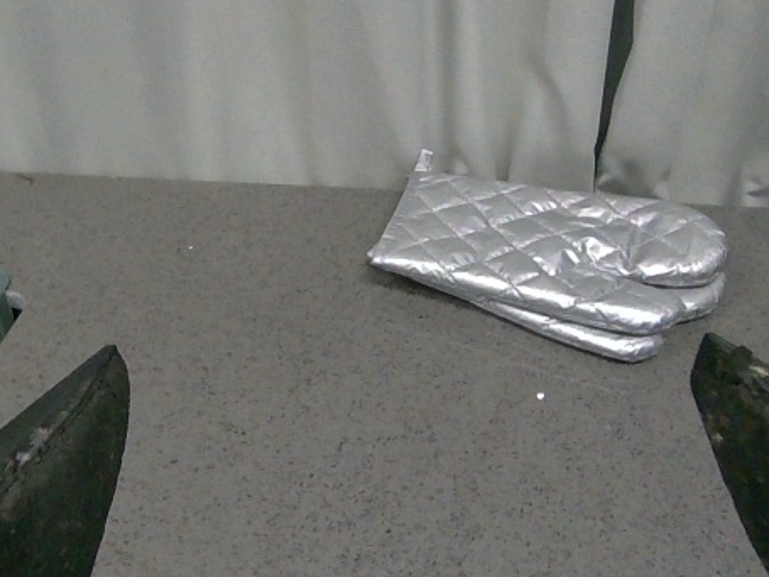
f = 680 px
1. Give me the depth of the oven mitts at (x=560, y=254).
50.9 cm
